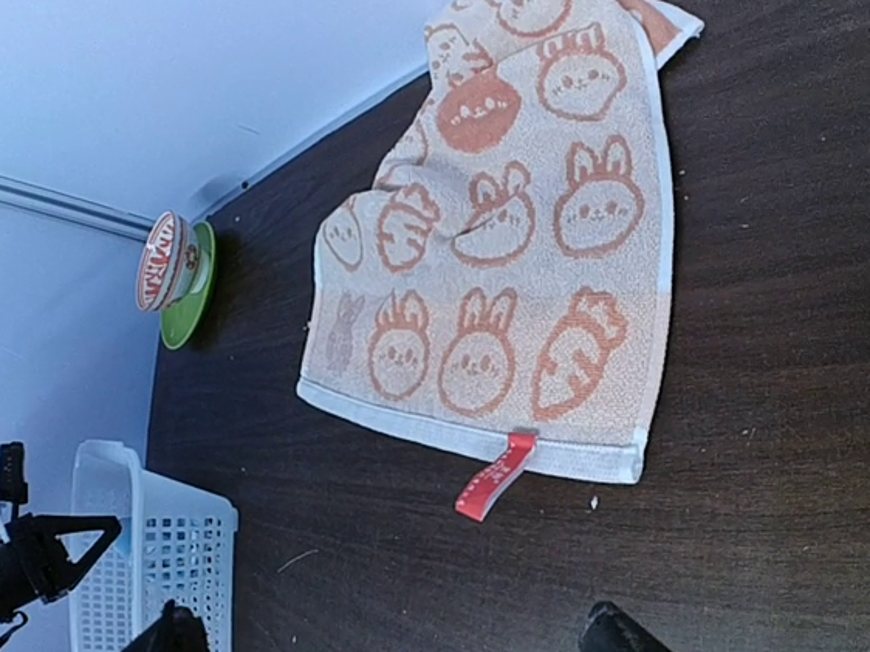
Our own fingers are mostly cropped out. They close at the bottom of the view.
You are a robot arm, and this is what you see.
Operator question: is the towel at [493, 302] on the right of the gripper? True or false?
true

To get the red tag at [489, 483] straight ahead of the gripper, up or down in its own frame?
down

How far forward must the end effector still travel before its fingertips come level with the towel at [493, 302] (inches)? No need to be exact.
8 inches

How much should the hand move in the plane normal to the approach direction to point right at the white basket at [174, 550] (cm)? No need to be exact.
16 centimetres to the left, then 19 centimetres down

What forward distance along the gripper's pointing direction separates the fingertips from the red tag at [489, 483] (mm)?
120 millimetres

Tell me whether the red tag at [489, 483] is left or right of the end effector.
right

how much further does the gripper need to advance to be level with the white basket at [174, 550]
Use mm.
210 millimetres

